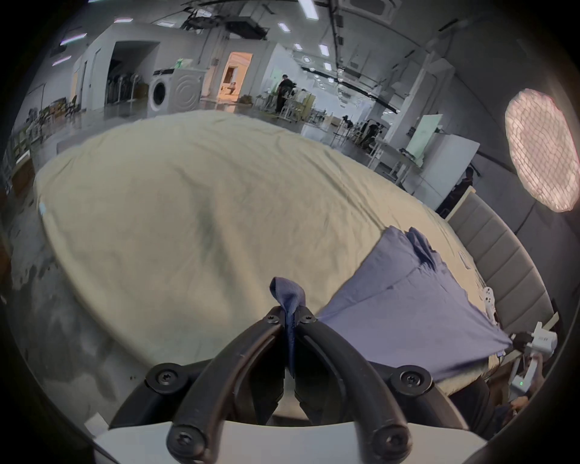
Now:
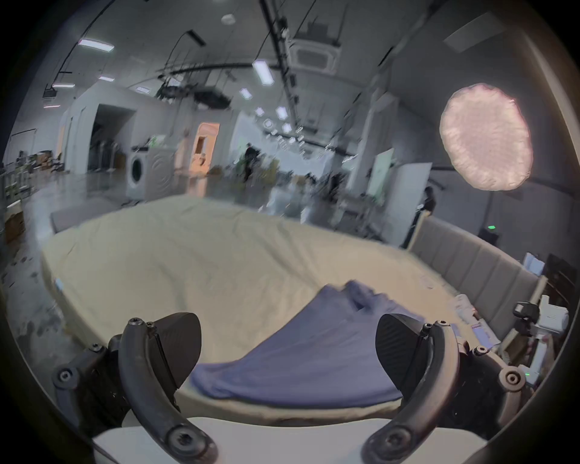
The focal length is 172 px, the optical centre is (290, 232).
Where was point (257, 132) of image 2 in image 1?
[294, 66]
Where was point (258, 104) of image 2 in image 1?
[297, 39]
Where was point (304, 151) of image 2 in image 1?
[342, 94]
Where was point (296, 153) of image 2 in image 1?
[333, 94]
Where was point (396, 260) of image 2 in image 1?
[439, 226]
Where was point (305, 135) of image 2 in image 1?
[345, 78]
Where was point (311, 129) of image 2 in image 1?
[354, 72]
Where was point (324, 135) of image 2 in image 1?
[366, 82]
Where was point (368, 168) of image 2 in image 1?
[410, 126]
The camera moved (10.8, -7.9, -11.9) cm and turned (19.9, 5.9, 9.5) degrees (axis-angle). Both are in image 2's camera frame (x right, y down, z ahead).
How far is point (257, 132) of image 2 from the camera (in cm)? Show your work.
In image 1: (294, 66)
Lens distortion: too large to triangulate
Depth: about 710.0 cm
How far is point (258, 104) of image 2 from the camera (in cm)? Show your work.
In image 1: (297, 39)
Lens distortion: too large to triangulate
Depth: about 620.2 cm
